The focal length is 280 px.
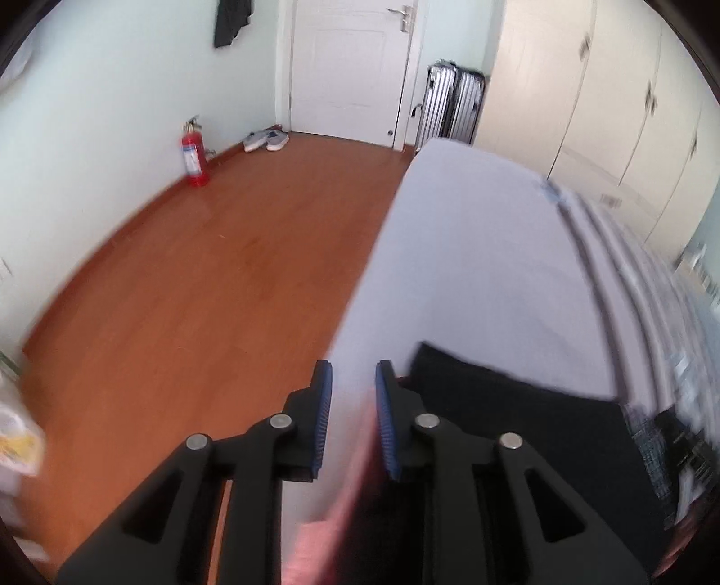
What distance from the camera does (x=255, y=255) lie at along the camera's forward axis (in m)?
0.872

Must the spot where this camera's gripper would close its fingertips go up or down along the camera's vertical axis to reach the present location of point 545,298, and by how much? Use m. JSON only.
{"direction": "up", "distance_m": 0.031}

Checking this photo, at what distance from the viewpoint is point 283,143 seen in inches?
58.57

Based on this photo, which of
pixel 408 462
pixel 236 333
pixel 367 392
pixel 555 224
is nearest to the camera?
pixel 408 462

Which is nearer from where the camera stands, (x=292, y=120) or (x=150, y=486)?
(x=150, y=486)

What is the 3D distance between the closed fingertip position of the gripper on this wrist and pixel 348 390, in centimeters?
4.1

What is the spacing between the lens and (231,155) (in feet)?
4.521

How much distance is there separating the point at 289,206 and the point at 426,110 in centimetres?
77.2

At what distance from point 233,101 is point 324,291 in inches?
51.19

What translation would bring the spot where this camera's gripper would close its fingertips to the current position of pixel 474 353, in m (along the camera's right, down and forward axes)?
(0.085, 0.006, 0.049)

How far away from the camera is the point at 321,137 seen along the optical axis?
1.666 m

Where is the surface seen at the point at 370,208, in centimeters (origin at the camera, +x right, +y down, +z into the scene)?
(7.0, -35.1, 109.9)

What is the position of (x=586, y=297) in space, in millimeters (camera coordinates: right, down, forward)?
(258, 3, 228)

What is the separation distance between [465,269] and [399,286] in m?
0.068

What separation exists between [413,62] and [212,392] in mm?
1754

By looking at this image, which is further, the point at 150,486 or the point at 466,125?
the point at 466,125

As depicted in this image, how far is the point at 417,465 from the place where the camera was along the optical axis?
63 mm

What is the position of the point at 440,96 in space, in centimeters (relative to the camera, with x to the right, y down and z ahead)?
(38.9, -88.4, 96.6)

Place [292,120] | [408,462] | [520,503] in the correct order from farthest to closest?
[292,120], [408,462], [520,503]

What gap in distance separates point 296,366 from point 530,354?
55.1 centimetres

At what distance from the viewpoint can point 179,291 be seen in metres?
0.743

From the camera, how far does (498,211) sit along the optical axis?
31.6cm

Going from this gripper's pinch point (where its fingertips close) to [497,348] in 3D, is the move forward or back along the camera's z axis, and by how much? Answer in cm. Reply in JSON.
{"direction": "forward", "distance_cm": 5.1}

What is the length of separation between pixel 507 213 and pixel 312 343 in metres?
0.532

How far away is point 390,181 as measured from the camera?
128.5 centimetres

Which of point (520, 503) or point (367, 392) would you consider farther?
point (367, 392)

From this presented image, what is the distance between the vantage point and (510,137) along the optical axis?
0.893 m
